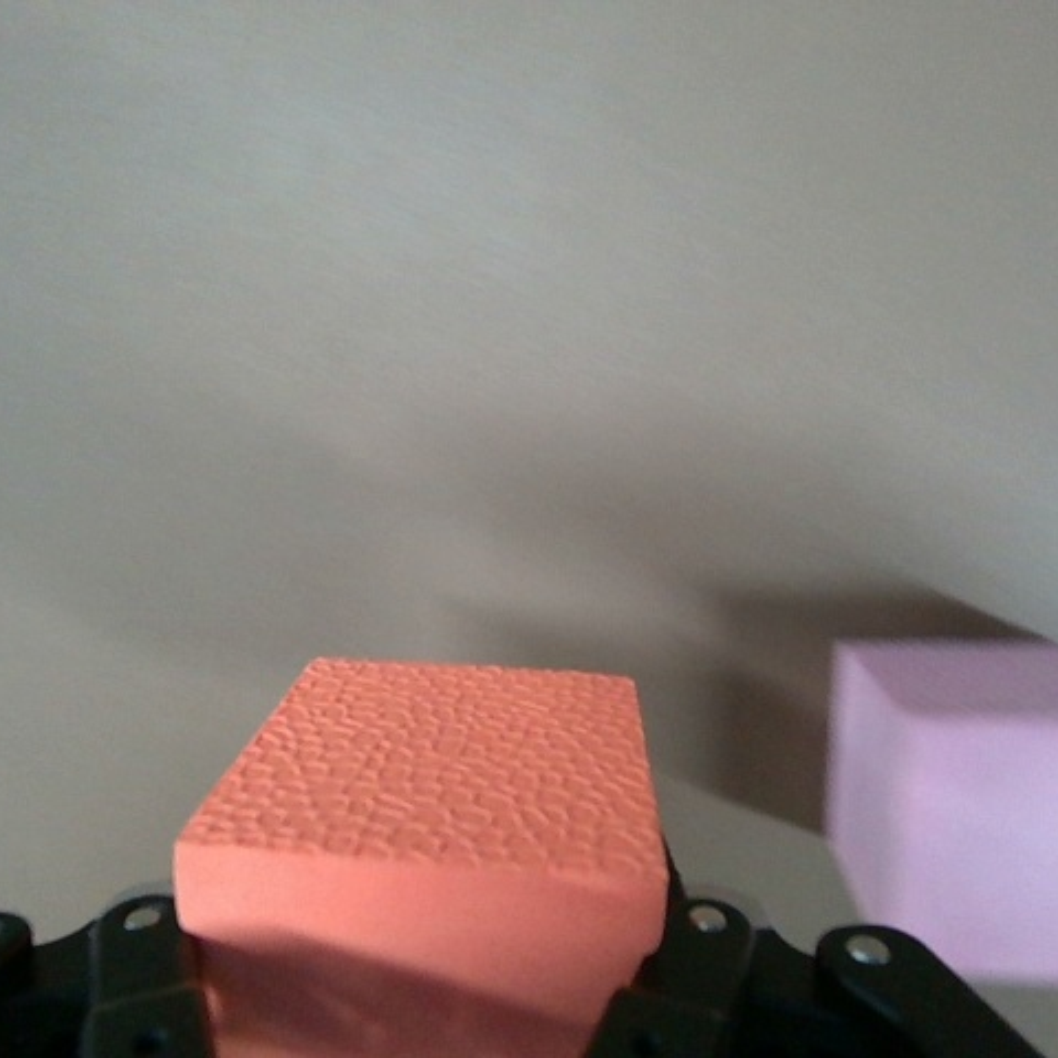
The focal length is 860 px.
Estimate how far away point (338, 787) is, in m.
0.122
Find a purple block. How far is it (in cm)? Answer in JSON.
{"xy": [1015, 792], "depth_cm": 18.8}
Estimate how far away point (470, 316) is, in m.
0.243
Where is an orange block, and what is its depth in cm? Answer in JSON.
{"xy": [422, 869], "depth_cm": 10.7}
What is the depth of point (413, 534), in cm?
25.7
